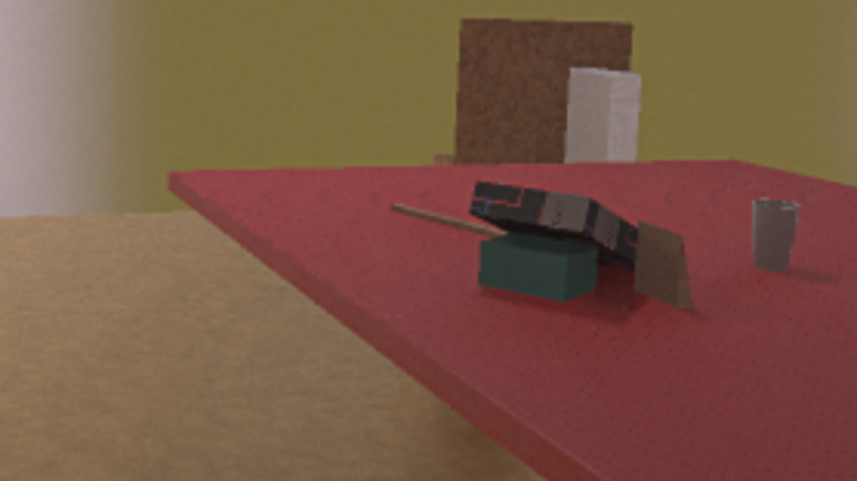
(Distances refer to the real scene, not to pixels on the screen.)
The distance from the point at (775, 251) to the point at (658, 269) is 21 centimeters.
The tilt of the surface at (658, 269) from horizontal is 90°.
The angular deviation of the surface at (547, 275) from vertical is 0°.
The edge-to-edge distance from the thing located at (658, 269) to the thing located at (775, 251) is 18 centimeters.
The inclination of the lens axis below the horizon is 12°.
